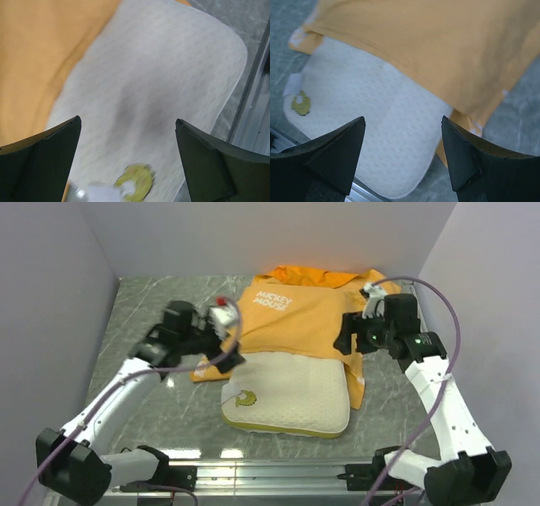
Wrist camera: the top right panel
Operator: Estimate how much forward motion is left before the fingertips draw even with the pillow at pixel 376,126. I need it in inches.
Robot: 3.2
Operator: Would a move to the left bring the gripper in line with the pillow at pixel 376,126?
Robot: yes
